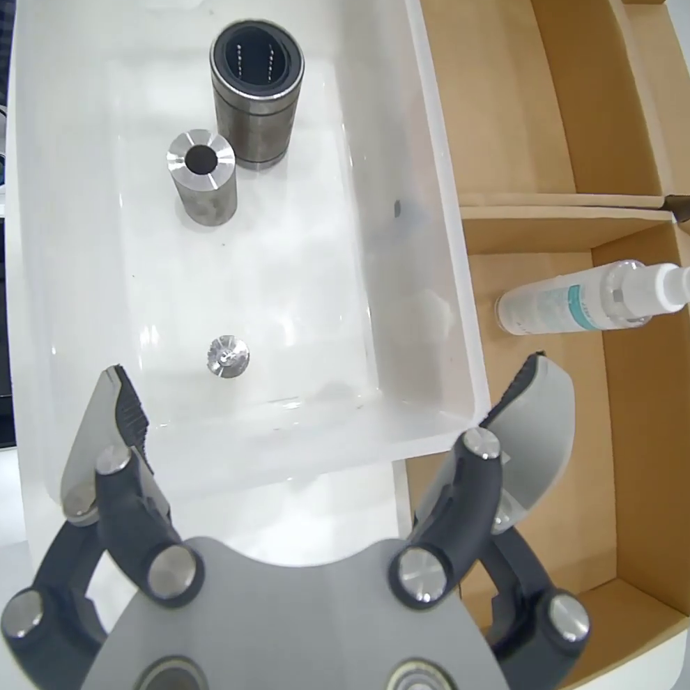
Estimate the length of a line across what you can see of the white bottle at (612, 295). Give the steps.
Actual span ≈ 3.8 cm
Opposite edges: (606, 264), (619, 328)
Span in the image = sqrt((619 - 606)^2 + (328 - 264)^2) = 65 px
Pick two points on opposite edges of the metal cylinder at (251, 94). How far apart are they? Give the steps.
Actual span ≈ 4.7 cm
Opposite edges: (215, 99), (300, 89)
Span in the image = sqrt((300 - 215)^2 + (99 - 89)^2) = 86 px
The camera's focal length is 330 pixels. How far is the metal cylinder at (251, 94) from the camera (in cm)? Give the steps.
Distance = focal length * actual span / span in the image = 330 * 4.7 / 86 = 18.0 cm
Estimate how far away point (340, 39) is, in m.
0.228
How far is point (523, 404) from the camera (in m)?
0.086
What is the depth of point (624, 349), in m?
0.270
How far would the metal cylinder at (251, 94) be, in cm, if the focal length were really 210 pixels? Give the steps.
Distance = focal length * actual span / span in the image = 210 * 4.7 / 86 = 11.5 cm
